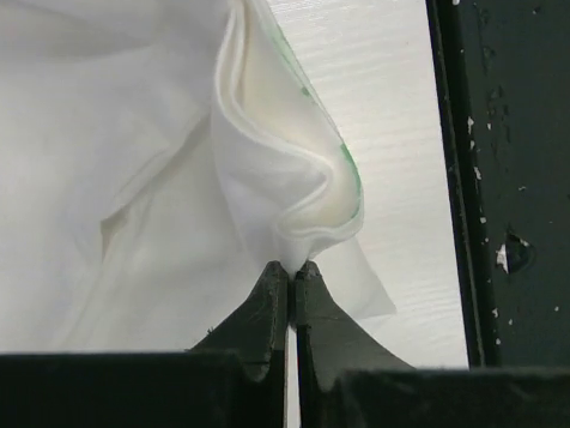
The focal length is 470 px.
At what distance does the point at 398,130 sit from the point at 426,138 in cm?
1.4

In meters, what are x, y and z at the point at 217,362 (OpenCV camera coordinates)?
(-0.005, 0.012, 0.036)

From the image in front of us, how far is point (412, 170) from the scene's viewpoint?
0.211 m

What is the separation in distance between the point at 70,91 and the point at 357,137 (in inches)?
4.79

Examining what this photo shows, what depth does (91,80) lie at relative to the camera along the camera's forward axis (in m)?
0.190

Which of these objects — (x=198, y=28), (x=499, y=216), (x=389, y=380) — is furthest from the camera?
(x=499, y=216)

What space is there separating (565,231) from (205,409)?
0.236 metres

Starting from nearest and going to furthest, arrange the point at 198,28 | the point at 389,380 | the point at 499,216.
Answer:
the point at 389,380 → the point at 198,28 → the point at 499,216

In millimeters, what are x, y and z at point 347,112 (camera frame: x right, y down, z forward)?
(27, -44, 203)

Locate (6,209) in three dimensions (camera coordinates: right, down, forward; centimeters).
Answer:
(-11.7, -0.2, 19.6)

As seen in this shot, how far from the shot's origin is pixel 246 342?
8.4 cm

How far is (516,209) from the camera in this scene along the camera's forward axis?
21.8cm

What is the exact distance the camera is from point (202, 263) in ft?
0.684

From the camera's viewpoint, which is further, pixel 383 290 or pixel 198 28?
pixel 383 290

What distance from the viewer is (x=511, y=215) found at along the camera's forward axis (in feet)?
0.718

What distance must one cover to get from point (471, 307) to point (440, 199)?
5.7 cm

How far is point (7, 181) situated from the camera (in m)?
0.194

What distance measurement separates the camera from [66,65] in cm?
18.9

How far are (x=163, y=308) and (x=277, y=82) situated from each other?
0.363ft

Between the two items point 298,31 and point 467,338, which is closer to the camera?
point 298,31

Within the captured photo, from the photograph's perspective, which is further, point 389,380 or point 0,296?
point 0,296

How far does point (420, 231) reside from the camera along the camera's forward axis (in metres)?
0.217

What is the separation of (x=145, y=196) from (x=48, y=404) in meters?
0.175
